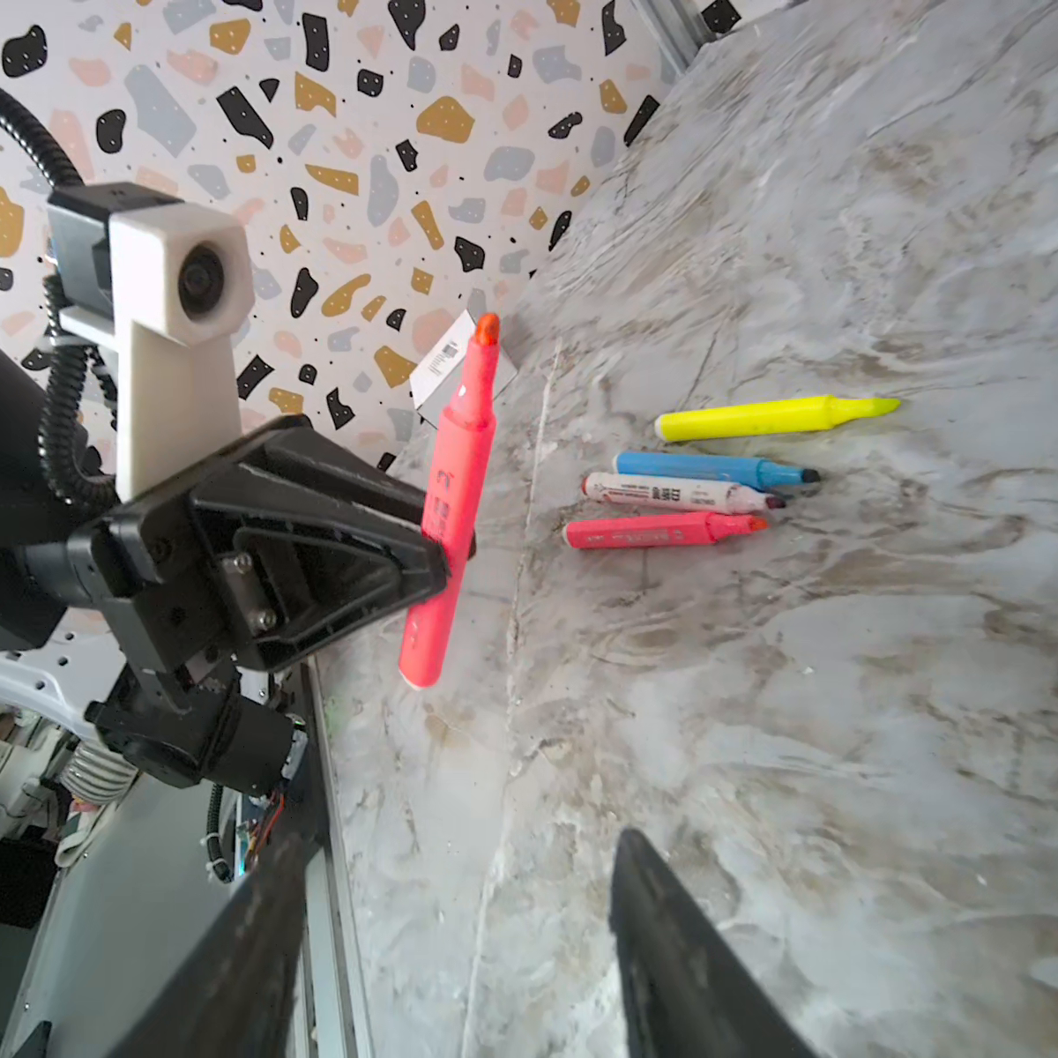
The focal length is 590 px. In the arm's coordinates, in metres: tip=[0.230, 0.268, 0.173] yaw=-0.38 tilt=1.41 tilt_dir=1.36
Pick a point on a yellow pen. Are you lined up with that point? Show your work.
Yellow pen: at (815, 413)
Going straight down, the gripper lands at: (859, 1057)
Gap right in the picture ≈ 0.088 m (as if seen from straight overhead; perspective puts the point's pixel left of the landing spot)
Gap up in the picture ≈ 0.204 m
Picture right, in the arm's axes = (cos(yaw), sin(yaw)) = (cos(-0.38), sin(-0.38)) = (0.929, -0.371)
Picture up, in the arm's axes = (-sin(yaw), cos(yaw)) = (0.371, 0.929)
Move = gap right × picture right + gap up × picture up = 0.088 × (0.929, -0.371) + 0.204 × (0.371, 0.929) = (0.157, 0.157) m
Goal = tip + move = (0.230, 0.268) + (0.157, 0.157) = (0.387, 0.425) m
Distance to move = √(0.157² + 0.157²) = 0.222 m
Lined up (within 0.02 m)? 0.222 ≥ 0.02, so no
